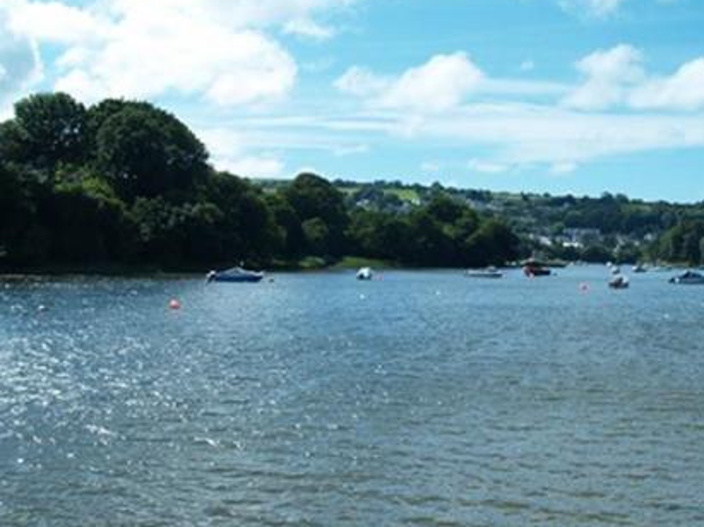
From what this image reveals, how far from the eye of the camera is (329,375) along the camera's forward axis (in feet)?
116

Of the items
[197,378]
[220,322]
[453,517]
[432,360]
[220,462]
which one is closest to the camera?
[453,517]

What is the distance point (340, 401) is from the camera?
28649 millimetres

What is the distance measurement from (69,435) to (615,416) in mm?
13329

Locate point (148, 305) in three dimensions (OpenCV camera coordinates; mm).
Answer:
(-15217, 3166, 78248)

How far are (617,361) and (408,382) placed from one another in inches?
481

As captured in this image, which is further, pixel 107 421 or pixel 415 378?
pixel 415 378

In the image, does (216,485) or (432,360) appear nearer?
(216,485)

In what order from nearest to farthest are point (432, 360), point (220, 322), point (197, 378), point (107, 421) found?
point (107, 421), point (197, 378), point (432, 360), point (220, 322)

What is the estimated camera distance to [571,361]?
40986 millimetres

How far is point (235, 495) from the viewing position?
17.1 meters

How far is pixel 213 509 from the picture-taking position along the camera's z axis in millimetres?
16151

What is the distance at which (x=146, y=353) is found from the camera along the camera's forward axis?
4216cm

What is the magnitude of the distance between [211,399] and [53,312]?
39774 millimetres

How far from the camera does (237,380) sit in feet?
110

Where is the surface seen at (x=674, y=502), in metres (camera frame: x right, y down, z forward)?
(5.25, 3.90, 16.58)

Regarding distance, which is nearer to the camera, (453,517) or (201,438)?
(453,517)

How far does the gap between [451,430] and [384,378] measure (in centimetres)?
1053

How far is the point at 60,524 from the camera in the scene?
1535cm

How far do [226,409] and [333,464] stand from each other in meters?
7.76

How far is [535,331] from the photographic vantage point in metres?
59.8

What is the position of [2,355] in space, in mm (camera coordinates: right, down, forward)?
(-13347, 3521, 40309)

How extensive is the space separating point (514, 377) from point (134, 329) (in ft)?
85.9
